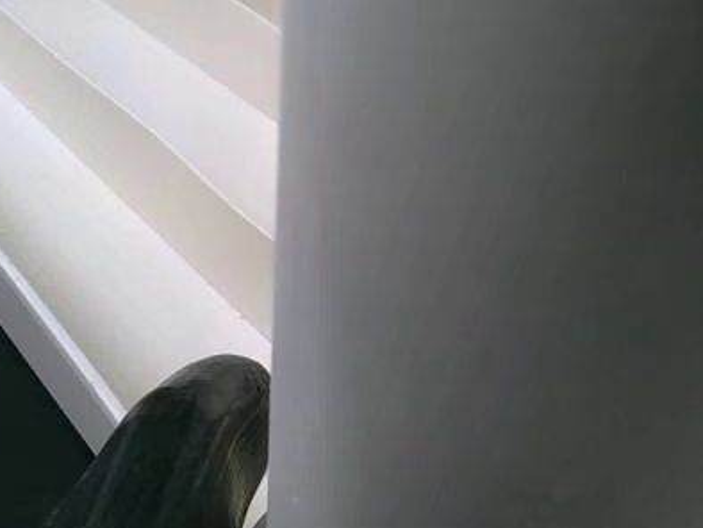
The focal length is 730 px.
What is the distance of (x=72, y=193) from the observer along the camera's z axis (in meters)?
0.20

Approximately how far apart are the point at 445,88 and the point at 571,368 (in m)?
0.02

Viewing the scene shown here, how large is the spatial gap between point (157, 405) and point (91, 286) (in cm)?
10.9

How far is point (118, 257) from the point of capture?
179 mm

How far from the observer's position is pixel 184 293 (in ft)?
0.57

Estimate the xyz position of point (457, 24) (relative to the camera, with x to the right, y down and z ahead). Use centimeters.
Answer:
(0.6, -1.5, 4.5)

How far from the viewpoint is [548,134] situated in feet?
0.15

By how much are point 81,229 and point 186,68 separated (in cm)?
8.5

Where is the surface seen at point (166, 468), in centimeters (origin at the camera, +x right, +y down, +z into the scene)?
(-1.6, 1.8, 6.3)

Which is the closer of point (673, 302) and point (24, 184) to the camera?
point (673, 302)

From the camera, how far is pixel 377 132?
5.0cm

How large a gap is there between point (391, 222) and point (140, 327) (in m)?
0.12

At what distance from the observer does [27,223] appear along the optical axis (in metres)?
0.18

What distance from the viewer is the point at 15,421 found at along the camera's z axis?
0.15 m

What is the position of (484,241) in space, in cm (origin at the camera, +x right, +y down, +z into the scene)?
(0.9, -0.2, 5.0)

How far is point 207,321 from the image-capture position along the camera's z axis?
16.7cm

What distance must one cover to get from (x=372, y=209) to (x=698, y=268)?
0.02m

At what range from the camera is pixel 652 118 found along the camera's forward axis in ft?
0.15

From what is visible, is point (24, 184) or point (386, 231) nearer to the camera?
point (386, 231)

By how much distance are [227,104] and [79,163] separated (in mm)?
52

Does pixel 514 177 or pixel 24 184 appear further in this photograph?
pixel 24 184
